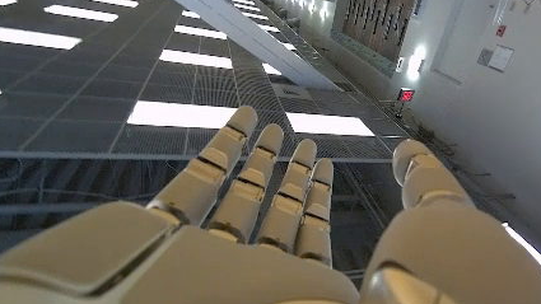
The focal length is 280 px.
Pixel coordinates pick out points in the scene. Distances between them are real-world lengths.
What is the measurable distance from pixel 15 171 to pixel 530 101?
5.650 meters

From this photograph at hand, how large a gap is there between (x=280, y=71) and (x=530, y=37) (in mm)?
3378

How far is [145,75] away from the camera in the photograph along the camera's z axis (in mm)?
3740

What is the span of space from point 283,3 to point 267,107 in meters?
3.806

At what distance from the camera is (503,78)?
351.0 centimetres

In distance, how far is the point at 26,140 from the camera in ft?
8.835

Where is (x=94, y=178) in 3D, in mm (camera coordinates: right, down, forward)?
(-1699, 266, 3114)

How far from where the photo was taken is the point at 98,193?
300.7 centimetres

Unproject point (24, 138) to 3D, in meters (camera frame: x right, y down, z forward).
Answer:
(-1.974, -0.083, 2.707)

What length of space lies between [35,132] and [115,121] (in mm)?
574

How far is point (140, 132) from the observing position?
302.7 cm

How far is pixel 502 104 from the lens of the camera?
351.2cm

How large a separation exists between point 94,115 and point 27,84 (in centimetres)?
67.3

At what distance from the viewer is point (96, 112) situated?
10.142 ft

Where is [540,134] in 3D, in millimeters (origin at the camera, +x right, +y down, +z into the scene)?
(3379, -222, 3063)

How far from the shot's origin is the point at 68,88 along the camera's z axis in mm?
3258

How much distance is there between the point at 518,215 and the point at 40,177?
17.903 ft

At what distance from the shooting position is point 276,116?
3.741 meters
